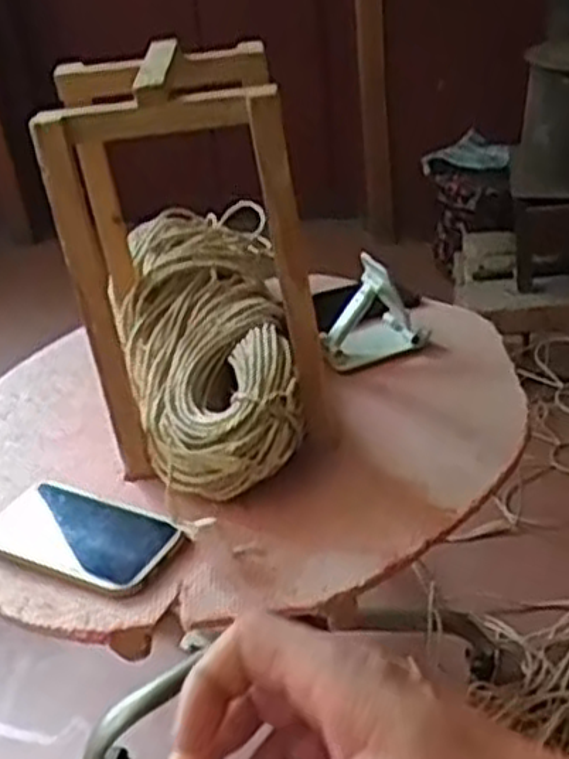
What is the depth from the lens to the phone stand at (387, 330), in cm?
97.1
